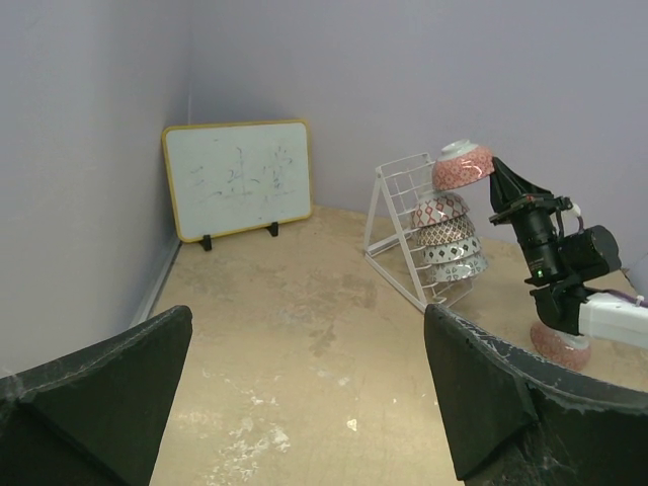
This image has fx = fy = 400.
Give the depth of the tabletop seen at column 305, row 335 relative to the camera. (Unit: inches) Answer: 26.9 inches
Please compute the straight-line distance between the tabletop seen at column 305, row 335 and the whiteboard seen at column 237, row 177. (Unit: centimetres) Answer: 33.3 centimetres
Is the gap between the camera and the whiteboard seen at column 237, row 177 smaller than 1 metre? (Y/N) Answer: Y
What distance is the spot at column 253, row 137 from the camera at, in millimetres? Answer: 772 millimetres
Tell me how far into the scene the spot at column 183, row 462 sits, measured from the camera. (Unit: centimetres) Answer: 50.4 centimetres
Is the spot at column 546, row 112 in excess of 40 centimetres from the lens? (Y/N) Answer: Y
